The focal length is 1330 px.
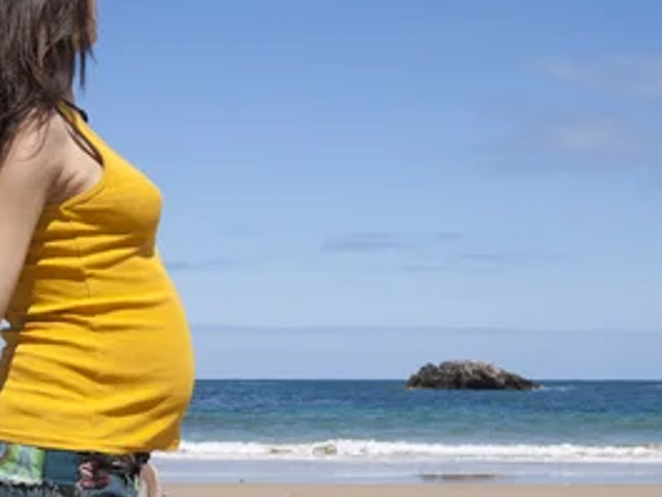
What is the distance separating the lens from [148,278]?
2.00 m

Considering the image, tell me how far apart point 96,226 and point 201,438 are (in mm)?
25130

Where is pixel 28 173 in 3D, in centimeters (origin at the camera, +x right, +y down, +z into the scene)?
(-42, -10, 184)

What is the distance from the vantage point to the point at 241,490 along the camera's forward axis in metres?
12.9

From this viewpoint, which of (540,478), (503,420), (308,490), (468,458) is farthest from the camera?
(503,420)

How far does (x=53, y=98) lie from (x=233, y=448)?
21.4 metres

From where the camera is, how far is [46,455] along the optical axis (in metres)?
1.88

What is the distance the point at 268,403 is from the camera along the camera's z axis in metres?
52.1

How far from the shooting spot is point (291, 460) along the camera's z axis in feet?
65.9

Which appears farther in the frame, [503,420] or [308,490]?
[503,420]

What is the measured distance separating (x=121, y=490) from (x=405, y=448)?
21.8m

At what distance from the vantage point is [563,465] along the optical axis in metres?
19.0

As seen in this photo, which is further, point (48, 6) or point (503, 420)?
point (503, 420)

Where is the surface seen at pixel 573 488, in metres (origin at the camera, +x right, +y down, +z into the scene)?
(2.45, 2.43, 13.53)

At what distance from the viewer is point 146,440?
1.98m

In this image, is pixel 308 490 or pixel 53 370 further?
pixel 308 490

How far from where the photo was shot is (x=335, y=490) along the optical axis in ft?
42.9

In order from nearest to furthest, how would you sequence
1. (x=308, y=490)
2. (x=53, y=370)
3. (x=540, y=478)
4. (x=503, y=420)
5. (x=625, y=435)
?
(x=53, y=370), (x=308, y=490), (x=540, y=478), (x=625, y=435), (x=503, y=420)

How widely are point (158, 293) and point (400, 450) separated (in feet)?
69.1

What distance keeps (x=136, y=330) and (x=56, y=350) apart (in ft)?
0.41

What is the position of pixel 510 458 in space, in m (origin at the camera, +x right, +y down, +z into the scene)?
(2.81, 3.29, 20.89)

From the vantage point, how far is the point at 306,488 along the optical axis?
43.6 feet

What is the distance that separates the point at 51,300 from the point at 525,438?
26.0 m
